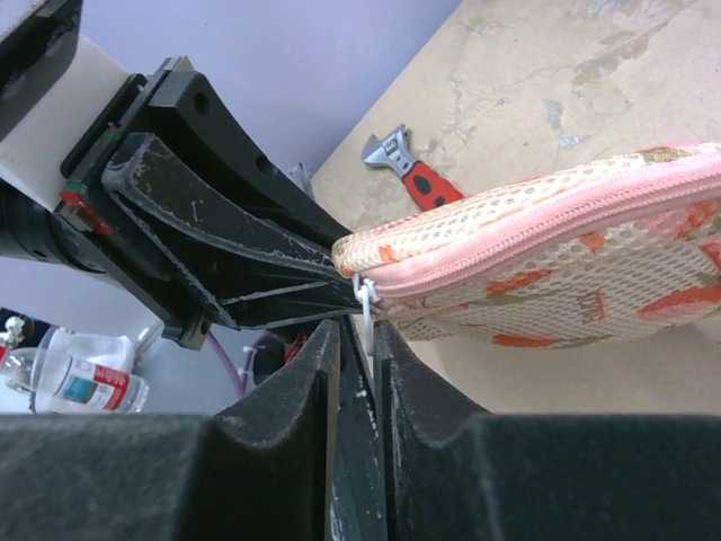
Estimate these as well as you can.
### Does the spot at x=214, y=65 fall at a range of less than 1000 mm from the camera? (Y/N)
Y

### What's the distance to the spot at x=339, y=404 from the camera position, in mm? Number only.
437

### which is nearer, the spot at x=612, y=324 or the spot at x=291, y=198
spot at x=612, y=324

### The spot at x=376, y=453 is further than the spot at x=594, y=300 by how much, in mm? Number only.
230

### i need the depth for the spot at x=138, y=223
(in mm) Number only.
167

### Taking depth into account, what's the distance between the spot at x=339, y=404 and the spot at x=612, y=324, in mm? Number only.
309

